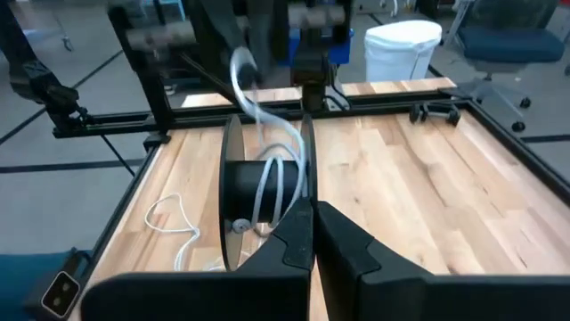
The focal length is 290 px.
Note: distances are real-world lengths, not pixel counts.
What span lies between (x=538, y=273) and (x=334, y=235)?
0.44 metres

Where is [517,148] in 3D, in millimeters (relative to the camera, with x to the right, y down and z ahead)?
(437, -25, 541)

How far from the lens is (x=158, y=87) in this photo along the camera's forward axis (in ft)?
2.06

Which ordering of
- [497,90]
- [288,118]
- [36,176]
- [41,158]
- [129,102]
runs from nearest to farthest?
[288,118], [36,176], [41,158], [497,90], [129,102]

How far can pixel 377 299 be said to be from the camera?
52 millimetres

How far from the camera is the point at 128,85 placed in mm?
2746

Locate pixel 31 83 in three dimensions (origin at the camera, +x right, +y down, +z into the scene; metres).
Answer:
(-0.535, -0.165, 0.600)

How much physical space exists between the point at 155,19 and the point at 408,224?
413 millimetres

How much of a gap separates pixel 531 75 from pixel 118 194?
10.640ft

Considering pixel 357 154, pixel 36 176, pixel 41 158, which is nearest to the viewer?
pixel 357 154

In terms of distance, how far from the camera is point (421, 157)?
21.95 inches

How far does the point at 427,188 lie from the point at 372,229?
0.14 metres

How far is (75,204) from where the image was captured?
1.59 m

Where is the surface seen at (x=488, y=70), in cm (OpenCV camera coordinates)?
(127.3, -57.2, 179.9)

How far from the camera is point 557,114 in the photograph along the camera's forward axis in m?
1.95

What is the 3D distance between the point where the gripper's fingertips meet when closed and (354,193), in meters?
0.40

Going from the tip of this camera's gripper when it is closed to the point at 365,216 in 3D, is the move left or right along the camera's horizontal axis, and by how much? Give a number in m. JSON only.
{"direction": "right", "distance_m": 0.115}

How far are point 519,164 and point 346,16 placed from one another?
1.610 ft

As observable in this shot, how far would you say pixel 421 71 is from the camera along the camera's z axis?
5.703 ft

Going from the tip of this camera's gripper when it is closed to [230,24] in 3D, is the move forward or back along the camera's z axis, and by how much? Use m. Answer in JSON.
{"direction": "forward", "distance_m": 0.080}

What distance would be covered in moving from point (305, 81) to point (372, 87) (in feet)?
0.85

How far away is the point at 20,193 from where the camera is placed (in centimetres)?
169.6

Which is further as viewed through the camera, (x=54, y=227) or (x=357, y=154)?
(x=54, y=227)

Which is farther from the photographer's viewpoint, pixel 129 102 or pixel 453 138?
pixel 129 102

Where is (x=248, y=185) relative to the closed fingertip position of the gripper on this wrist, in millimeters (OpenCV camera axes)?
(-26, -9, 9)

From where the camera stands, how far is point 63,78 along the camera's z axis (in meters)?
2.96

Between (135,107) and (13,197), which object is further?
(135,107)
